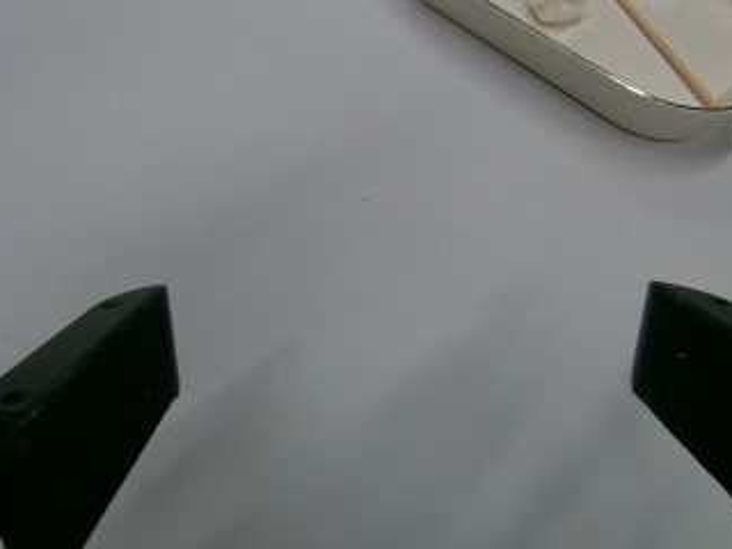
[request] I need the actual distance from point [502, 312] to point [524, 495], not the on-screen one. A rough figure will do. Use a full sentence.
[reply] The direct distance between point [502, 312] and point [524, 495] works out to 5 cm.
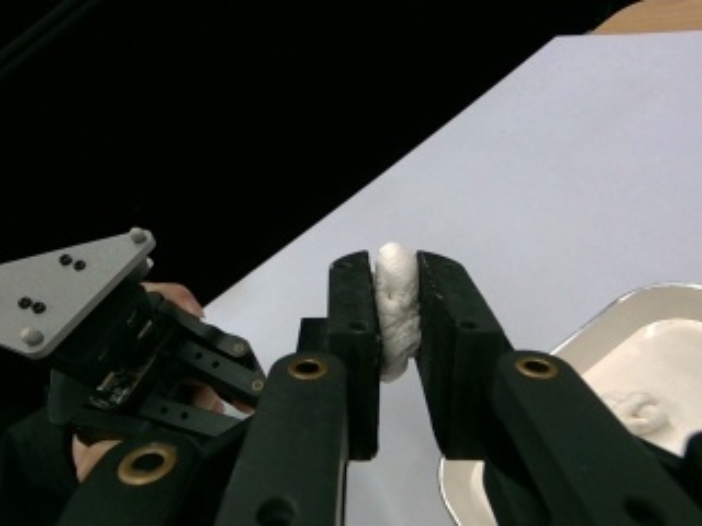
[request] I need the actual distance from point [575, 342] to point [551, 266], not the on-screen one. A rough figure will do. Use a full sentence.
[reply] The direct distance between point [575, 342] and point [551, 266] works out to 8 cm.
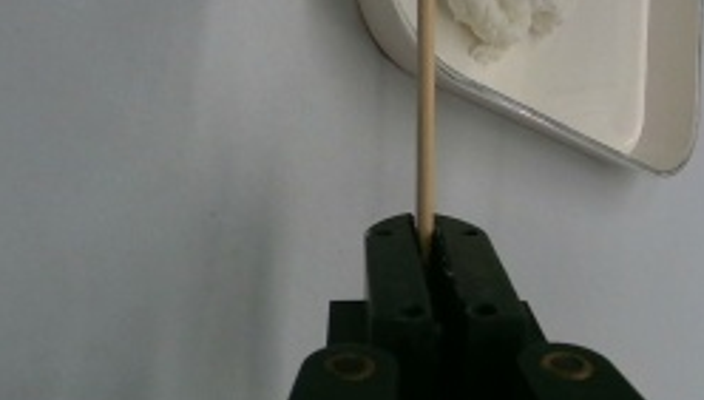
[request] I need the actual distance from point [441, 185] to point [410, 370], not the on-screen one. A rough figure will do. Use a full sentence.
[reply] The direct distance between point [441, 185] and point [410, 370] works out to 10 cm.
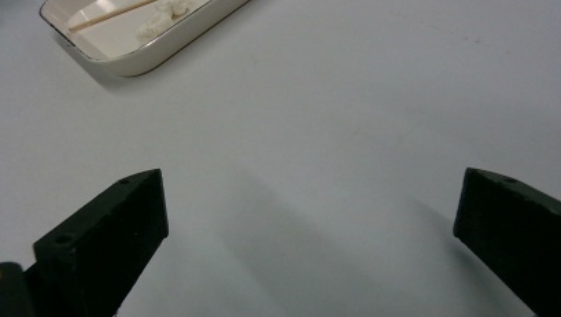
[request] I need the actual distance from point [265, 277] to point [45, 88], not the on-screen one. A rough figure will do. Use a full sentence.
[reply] The direct distance between point [265, 277] and point [45, 88] works out to 21 cm.
